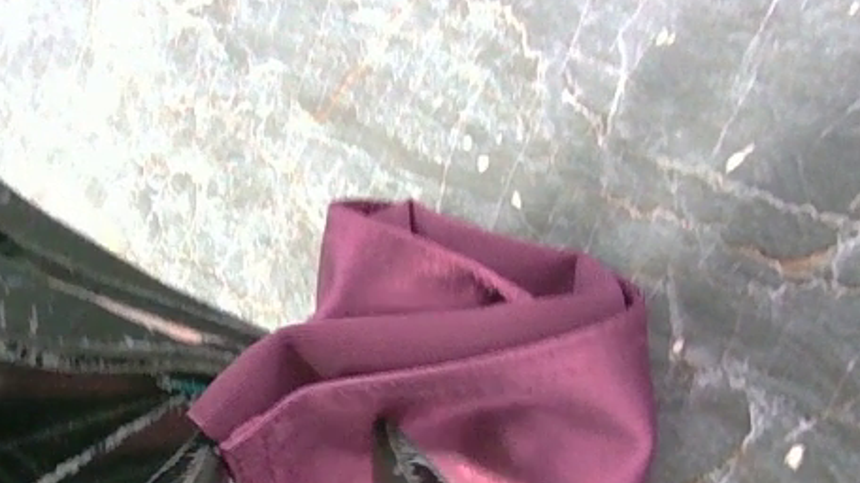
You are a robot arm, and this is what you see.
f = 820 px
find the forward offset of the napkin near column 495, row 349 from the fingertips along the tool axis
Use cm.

In the gripper's forward direction, the gap from the tips to the napkin near column 495, row 349 measures 0.8 centimetres.

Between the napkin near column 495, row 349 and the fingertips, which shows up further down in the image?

The fingertips are further down in the image.

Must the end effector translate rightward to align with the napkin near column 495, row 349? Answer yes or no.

yes

